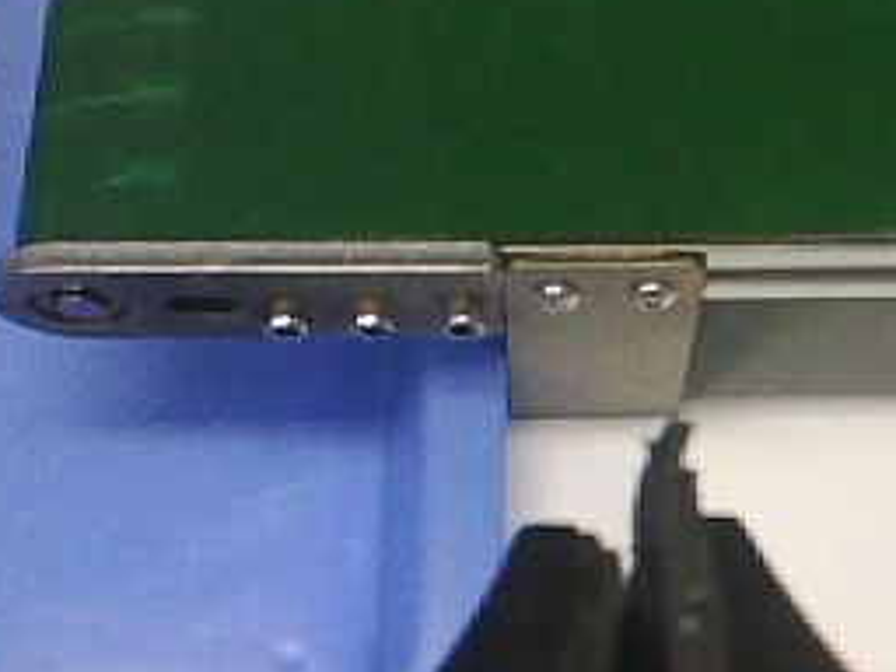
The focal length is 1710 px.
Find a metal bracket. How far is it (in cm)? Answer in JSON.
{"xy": [603, 323], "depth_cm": 29.5}
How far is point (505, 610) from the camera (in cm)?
10.3
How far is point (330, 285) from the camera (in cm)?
27.5
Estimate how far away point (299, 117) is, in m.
0.285
